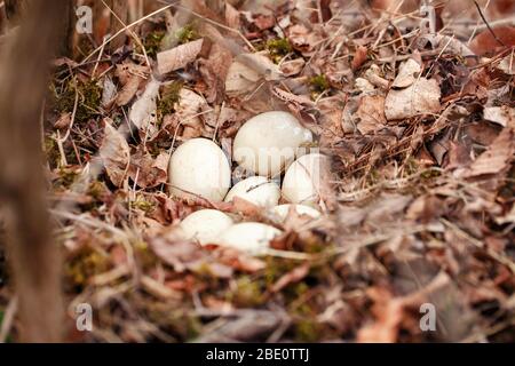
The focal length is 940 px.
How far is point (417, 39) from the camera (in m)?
0.80
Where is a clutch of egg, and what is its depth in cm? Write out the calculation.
Pixel: (261, 191)
Opposite edges: (180, 224), (311, 141)
Apparent size = √((311 − 180)² + (224 − 141)²) = 155 px
True size ≈ 12.2 cm
Depth = focal length × true size ÷ apparent size = 940 × 12.2 ÷ 155 = 74.0 cm
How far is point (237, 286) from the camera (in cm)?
58.4
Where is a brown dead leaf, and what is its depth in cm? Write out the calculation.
Pixel: (187, 255)
Opposite edges: (151, 239), (231, 276)
Apparent size = √((231 − 151)² + (276 − 239)²) = 88 px
True size ≈ 5.6 cm
Depth = focal length × true size ÷ apparent size = 940 × 5.6 ÷ 88 = 59.8 cm
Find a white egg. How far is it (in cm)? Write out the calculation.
Pixel: (269, 142)
Opposite edges: (235, 159), (303, 127)
Apparent size = √((303 − 235)² + (159 − 127)²) = 75 px
True size ≈ 6.0 cm
Depth = focal length × true size ÷ apparent size = 940 × 6.0 ÷ 75 = 75.2 cm
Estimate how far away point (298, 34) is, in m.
0.83
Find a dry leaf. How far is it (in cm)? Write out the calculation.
Pixel: (115, 153)
Opposite edges: (109, 119), (119, 185)
Apparent size = √((119 − 109)² + (185 − 119)²) = 67 px
True size ≈ 5.2 cm
Depth = focal length × true size ÷ apparent size = 940 × 5.2 ÷ 67 = 73.0 cm
